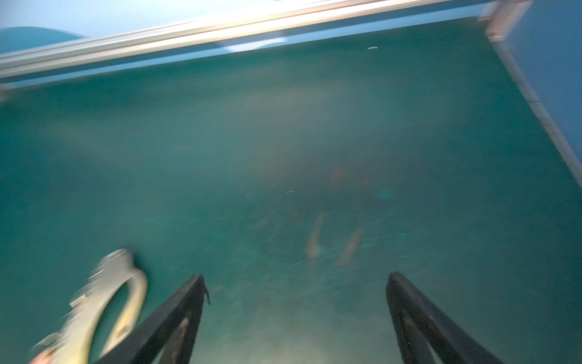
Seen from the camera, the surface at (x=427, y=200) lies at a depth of 27 centimetres.
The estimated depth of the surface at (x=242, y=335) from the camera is 24 centimetres.
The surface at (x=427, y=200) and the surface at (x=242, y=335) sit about 28 centimetres from each other.
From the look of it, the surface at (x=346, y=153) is 32 centimetres from the camera.
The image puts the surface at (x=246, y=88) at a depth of 41 centimetres.
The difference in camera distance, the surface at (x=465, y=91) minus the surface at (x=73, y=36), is -11 centimetres.
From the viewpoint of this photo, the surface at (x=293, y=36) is 43 centimetres away.
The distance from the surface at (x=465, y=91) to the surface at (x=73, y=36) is 77 centimetres.
